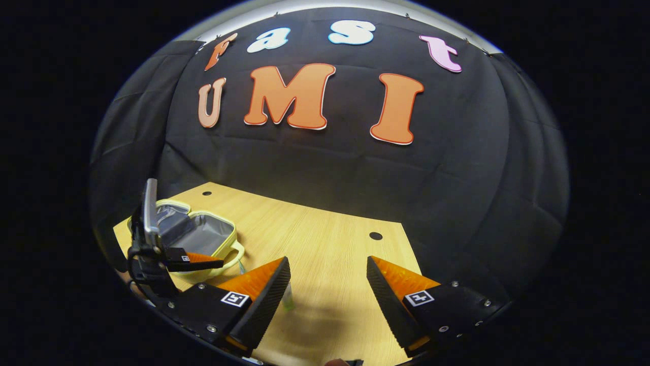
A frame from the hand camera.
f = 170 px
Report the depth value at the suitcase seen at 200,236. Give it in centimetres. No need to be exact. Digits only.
38
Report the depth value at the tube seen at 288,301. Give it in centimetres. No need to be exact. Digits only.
24
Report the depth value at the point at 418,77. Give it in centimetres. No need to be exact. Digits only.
38
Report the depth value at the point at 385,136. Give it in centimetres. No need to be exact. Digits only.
51
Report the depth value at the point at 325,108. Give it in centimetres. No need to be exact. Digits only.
50
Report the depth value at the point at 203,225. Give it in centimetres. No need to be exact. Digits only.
42
